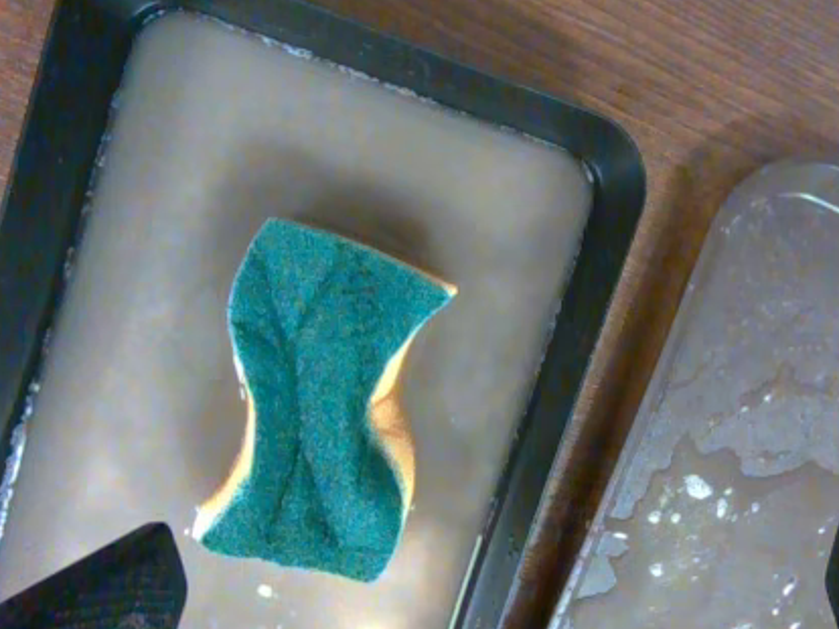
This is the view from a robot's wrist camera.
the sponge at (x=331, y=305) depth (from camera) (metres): 0.219
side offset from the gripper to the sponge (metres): left 0.059
